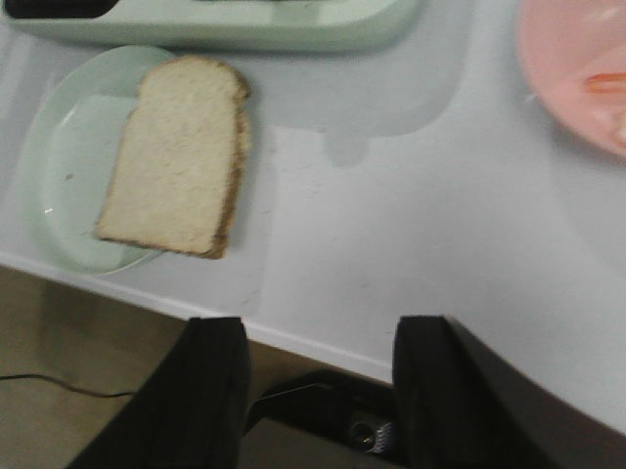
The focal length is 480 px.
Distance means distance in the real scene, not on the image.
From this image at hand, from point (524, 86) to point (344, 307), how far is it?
0.517 ft

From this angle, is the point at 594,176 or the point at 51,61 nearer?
the point at 594,176

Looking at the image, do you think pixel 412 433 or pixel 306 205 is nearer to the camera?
pixel 412 433

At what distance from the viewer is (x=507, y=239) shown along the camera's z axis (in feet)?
0.82

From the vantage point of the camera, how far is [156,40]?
353mm

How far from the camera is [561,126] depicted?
0.829 feet

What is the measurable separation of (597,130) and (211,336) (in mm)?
217

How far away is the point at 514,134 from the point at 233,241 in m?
0.18

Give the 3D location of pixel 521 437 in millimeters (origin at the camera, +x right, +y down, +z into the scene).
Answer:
(29, 30, 68)

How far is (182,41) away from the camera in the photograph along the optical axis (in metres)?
0.35

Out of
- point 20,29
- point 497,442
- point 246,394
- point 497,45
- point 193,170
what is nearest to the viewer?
point 497,442

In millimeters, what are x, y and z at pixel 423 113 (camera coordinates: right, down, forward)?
(62, -65, 282)

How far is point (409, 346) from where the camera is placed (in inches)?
3.82

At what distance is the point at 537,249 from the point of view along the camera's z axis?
24.3 cm

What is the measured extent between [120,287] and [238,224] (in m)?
0.10

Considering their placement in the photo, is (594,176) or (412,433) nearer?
(412,433)

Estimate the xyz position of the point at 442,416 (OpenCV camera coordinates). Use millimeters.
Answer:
(21, 32, 79)

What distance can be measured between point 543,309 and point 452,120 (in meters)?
0.11

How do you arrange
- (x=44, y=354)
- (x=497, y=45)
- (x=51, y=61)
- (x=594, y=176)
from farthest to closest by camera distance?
1. (x=44, y=354)
2. (x=51, y=61)
3. (x=497, y=45)
4. (x=594, y=176)

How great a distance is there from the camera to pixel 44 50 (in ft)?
1.41

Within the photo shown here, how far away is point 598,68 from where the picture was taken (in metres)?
0.24

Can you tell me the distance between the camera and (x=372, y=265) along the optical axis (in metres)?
0.27

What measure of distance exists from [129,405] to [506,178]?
8.94 inches
